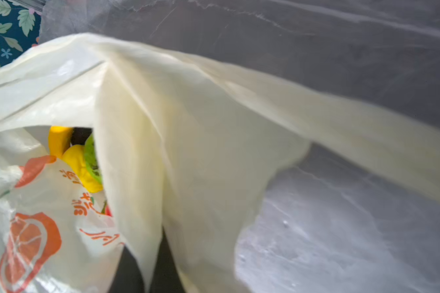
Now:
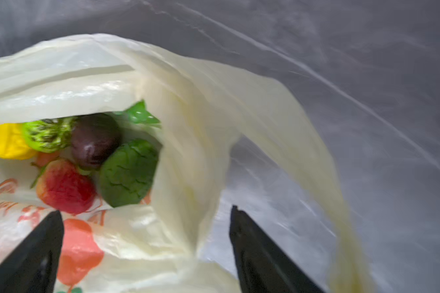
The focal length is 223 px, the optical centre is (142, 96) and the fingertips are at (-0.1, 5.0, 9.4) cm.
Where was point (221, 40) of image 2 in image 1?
[288, 21]
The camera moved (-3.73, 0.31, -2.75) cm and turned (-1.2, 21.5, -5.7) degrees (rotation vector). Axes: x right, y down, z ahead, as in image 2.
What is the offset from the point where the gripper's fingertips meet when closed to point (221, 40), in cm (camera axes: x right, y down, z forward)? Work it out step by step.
Match in image 1: (288, 21)
Lens distortion: small
Without the rotation = (288, 21) rotated by (1.2, -21.5, 5.7) degrees = (194, 36)
Shift in x = 194 - 221 = -27 px
Pixels from centre = 194 - 142 = 52 px
Depth = (focal length · move right - pixels from centre · move ahead) / shift = (223 · (-3.73) - 52 · (-2.75)) / (-27) = (-831.79 - (-143)) / (-27) = -688.79 / (-27) = 25.5 cm
Right of the camera ≈ 9.0 cm
Down from the camera ≈ -6.0 cm
Offset = (right, down, depth) - fingertips = (9.0, -6.0, 25.5) - (-0.1, 5.0, 9.4) = (9.1, -11.0, 16.1) cm
If I closed now, would that point be between the fingertips? no
